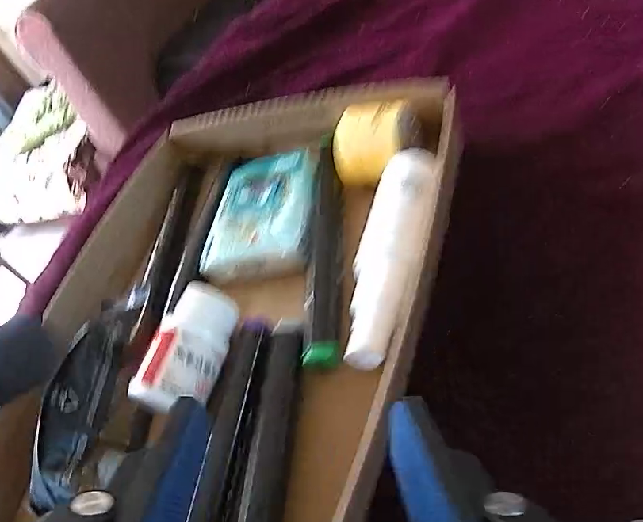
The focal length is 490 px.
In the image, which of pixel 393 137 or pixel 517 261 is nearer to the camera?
pixel 517 261

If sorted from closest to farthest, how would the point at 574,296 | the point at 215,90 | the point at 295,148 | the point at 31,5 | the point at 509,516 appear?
the point at 509,516 → the point at 574,296 → the point at 295,148 → the point at 215,90 → the point at 31,5

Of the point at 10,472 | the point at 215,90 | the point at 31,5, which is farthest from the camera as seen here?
the point at 31,5

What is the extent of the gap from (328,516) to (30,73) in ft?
11.230

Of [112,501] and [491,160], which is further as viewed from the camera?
[491,160]

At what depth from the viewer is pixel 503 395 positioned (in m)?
0.161

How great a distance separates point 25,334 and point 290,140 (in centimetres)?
21.1

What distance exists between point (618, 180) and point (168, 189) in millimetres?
268

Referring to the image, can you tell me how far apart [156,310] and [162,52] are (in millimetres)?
1300

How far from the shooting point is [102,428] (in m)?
0.195

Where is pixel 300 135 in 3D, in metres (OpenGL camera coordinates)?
(-0.012, 0.075, -0.283)

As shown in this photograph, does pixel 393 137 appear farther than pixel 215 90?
No

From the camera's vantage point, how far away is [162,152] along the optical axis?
1.027 feet

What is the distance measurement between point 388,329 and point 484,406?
0.148ft

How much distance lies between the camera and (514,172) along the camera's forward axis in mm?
223

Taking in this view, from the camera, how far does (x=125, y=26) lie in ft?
3.872

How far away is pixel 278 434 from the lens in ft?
0.547

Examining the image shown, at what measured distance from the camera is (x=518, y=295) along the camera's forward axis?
0.600 feet

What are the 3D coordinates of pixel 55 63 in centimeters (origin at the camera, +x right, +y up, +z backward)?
(-70.4, 54.4, -110.0)

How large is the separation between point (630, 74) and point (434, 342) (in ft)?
0.673

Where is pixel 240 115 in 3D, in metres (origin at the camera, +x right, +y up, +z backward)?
(-0.049, 0.090, -0.288)

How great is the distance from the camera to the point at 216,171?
314mm

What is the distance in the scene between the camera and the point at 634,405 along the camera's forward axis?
0.138 meters
